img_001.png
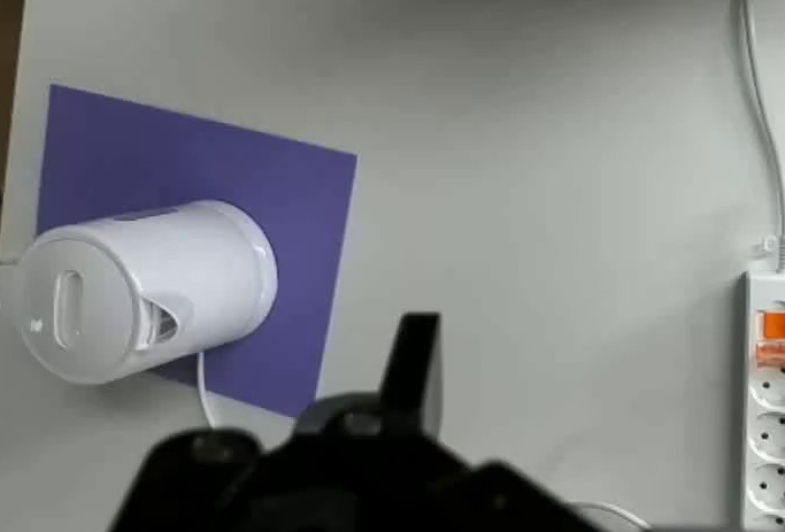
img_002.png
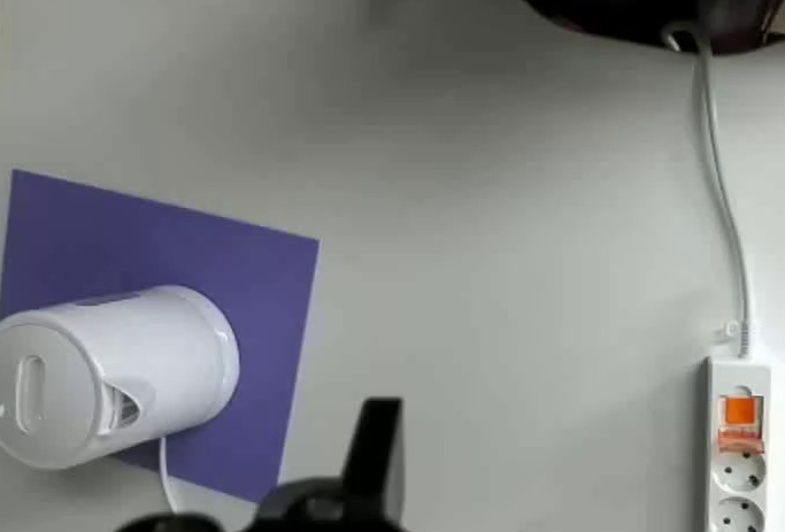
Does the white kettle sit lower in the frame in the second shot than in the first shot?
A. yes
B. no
A
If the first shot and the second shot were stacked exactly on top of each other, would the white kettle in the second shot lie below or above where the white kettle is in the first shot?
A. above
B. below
B
